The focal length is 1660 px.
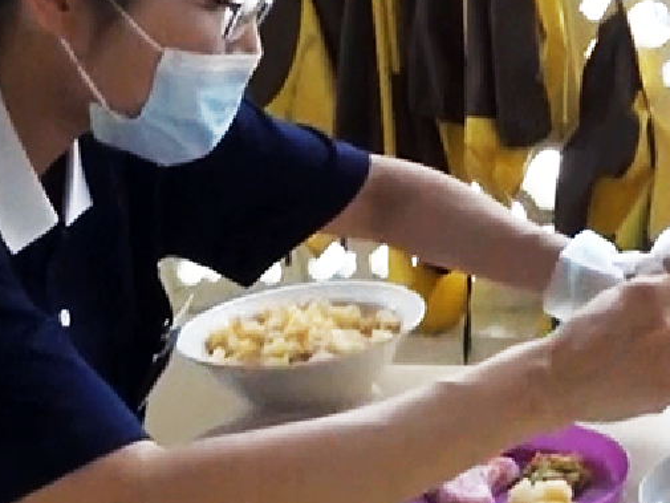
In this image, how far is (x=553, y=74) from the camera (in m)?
2.28

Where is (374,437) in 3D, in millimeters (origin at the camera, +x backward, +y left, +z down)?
(-1196, -29, 134)

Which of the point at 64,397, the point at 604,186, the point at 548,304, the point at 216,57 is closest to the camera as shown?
the point at 64,397

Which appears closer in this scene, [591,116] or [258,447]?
[258,447]

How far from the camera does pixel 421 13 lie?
2307 mm

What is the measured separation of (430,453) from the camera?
1.20 m

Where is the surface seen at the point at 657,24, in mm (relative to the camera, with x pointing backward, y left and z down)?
(-2333, -453, -319)

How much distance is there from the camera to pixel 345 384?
1614mm

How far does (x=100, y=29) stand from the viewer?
1.32 m

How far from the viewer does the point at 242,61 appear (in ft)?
4.53

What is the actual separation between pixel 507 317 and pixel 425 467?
1.35m

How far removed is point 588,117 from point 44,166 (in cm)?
104

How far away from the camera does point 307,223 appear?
170 cm

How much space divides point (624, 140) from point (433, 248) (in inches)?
23.1

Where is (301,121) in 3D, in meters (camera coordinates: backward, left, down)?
(-2.47, 0.05, -0.19)

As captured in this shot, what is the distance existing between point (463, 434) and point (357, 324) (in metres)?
0.49

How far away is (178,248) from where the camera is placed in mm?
1684

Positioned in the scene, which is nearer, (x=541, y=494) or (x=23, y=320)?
(x=23, y=320)

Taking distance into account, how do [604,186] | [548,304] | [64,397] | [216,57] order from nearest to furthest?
[64,397] → [216,57] → [548,304] → [604,186]

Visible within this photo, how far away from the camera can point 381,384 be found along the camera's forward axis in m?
1.66

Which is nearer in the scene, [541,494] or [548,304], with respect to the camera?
[541,494]

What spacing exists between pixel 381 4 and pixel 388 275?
16.2 inches

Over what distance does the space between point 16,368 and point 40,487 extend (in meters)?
0.08
